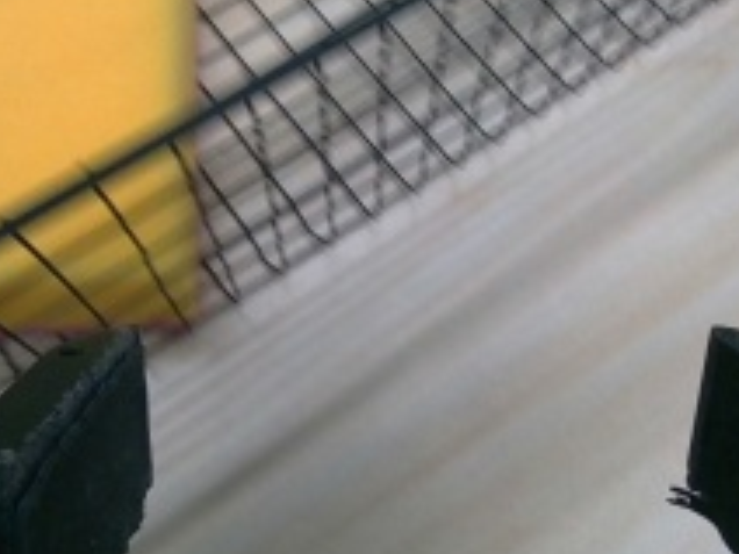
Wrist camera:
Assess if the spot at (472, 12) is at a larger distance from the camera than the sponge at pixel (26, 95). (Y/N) Y
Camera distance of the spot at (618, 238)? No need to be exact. The camera is 19 centimetres from the spot at (618, 238).
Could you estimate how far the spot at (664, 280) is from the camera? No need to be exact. It's 19 centimetres away.
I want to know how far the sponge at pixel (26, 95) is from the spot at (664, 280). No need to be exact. It comes to 15 centimetres.
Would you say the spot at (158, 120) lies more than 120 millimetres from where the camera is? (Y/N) Y
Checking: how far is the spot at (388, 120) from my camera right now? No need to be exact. About 20 centimetres from the camera.
